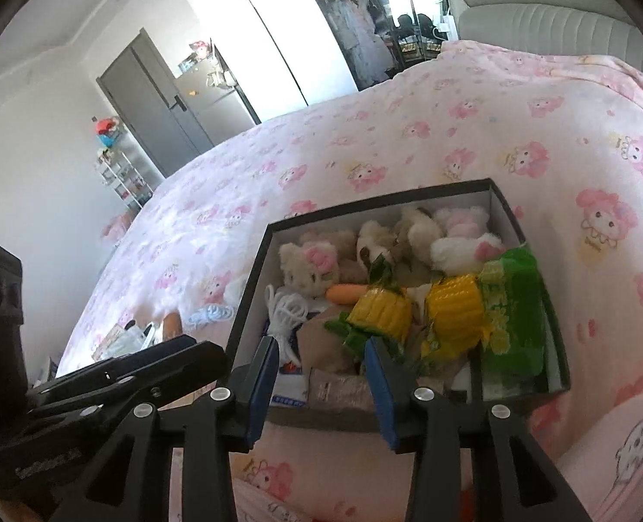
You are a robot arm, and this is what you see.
> Point to the pink printed bedspread. It may not be in the frame, in which case answer 'null'.
(411, 141)
> Quick one: the spot at pixel (165, 397) or the spot at pixel (286, 481), which is farther out from the camera?
The spot at pixel (286, 481)
> Is the spot at pixel (115, 400) at a shallower depth than the spot at pixel (178, 281)? (yes/no)
Yes
> Point to the toy carrot. It may not be in the frame, in which case answer 'null'.
(346, 292)
